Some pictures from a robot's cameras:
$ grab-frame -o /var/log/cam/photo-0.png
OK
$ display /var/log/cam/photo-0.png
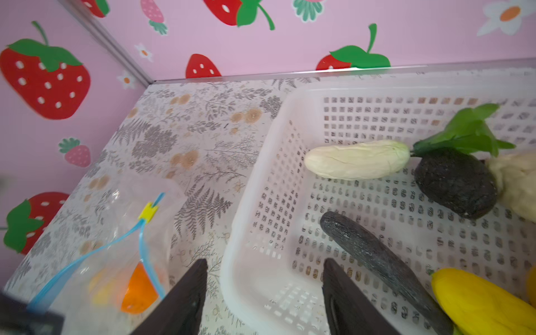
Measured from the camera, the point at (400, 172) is 10.5 in away.
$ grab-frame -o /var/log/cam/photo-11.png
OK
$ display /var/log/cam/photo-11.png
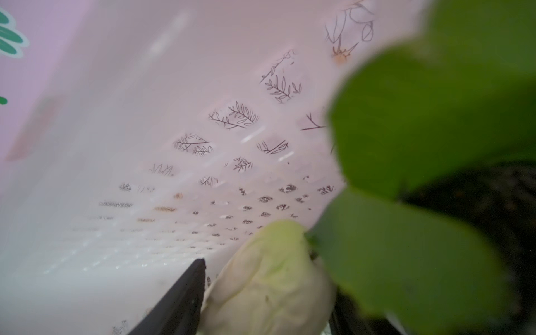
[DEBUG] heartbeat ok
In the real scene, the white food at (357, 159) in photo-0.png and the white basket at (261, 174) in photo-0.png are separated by 5.2 in, point to point.
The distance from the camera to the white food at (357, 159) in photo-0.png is 9.9 in.
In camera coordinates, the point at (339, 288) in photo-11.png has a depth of 2.9 in.
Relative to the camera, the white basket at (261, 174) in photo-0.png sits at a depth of 8.7 in.
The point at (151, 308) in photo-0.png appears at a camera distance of 11.5 in.
